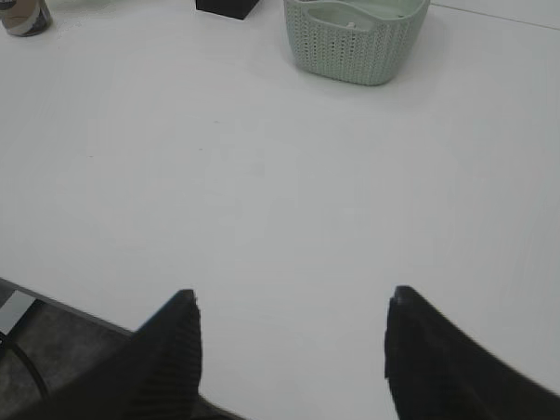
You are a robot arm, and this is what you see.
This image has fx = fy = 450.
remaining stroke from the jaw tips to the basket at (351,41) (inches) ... 16
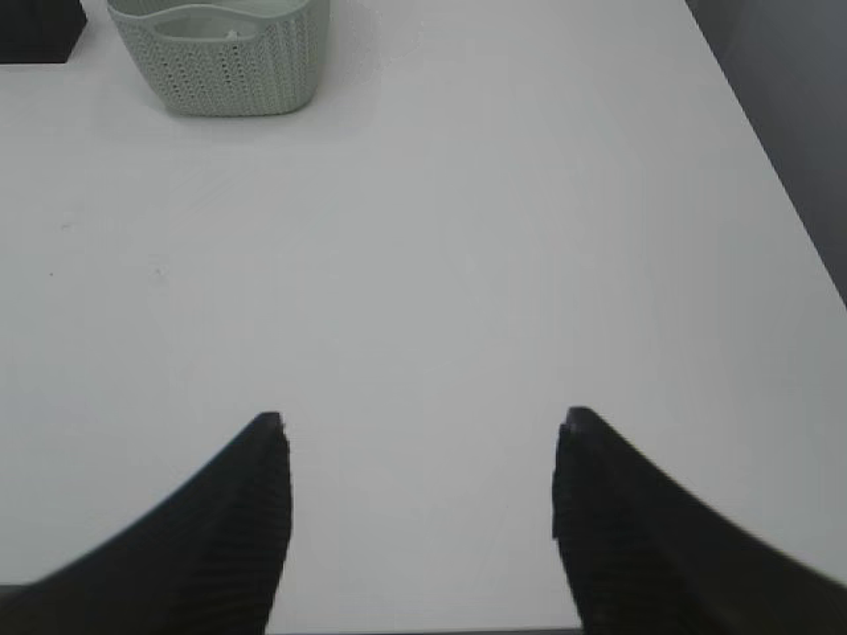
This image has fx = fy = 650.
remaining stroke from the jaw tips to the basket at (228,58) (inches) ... 16
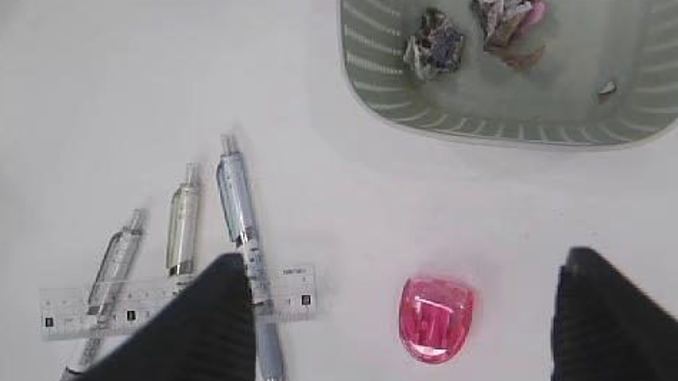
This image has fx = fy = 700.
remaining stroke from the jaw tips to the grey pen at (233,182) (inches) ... 10
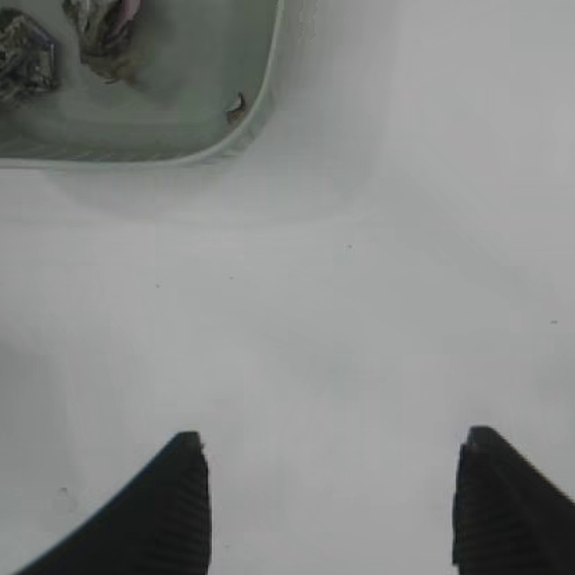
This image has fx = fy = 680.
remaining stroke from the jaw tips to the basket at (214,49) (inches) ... 9
